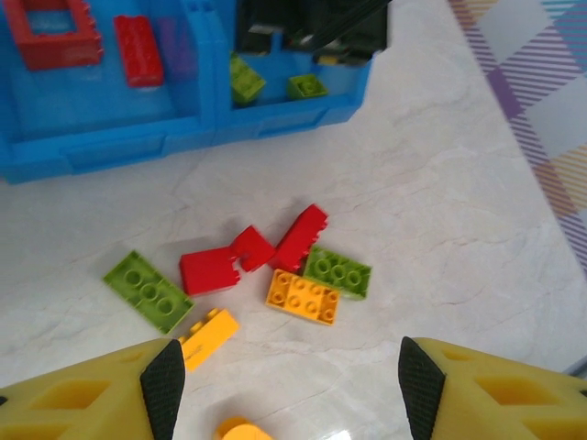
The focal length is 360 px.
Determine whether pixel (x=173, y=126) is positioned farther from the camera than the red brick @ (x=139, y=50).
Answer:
no
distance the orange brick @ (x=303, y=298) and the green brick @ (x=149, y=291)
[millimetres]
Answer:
About 125 mm, straight-line.
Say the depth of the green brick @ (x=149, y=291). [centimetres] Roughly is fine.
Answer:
Its depth is about 27 cm.
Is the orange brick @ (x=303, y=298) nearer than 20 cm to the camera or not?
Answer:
no
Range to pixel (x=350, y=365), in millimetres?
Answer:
It's about 326 mm away.
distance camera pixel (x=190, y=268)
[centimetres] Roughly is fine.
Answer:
Roughly 27 cm from the viewpoint.
